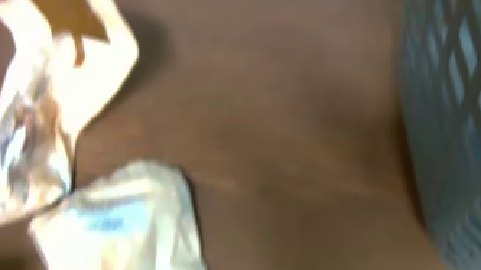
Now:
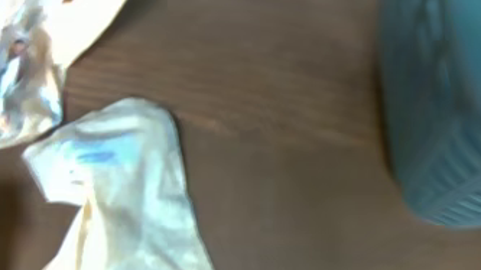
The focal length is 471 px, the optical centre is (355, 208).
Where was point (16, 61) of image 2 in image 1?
[22, 130]
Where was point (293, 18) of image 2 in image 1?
[308, 68]
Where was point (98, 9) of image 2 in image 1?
[108, 72]
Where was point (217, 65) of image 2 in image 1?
[231, 121]
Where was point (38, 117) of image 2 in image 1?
[45, 187]
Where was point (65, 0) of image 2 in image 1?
[75, 65]
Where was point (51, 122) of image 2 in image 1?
[60, 191]
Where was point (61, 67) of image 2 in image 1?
[71, 134]
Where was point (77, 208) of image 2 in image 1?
out of view
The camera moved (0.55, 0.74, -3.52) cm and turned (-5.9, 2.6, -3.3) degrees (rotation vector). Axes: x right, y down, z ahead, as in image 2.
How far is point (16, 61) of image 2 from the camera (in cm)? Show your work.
Same point in image 1: (22, 130)
Lens distortion: small
Without the rotation = (22, 130) rotated by (5.9, -2.6, 3.3) degrees = (-13, 54)
Disparity in x = -13 - 16 = -29 px
Pixels from centre = -13 - 355 = -368 px
Depth = (focal length * move right - pixels from centre * move ahead) / disparity = (471 * 0.55 - (-368) * (-3.52)) / (-29) = (259.05 - 1295.36) / (-29) = -1036.31 / (-29) = 35.7 cm
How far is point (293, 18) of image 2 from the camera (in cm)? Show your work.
Same point in image 1: (308, 68)
Lens distortion: small
Without the rotation = (308, 68) rotated by (5.9, -2.6, 3.3) degrees = (294, 9)
Disparity in y = 9 - 18 = -9 px, too small to triangulate
Depth by eye ~ 46.0 cm
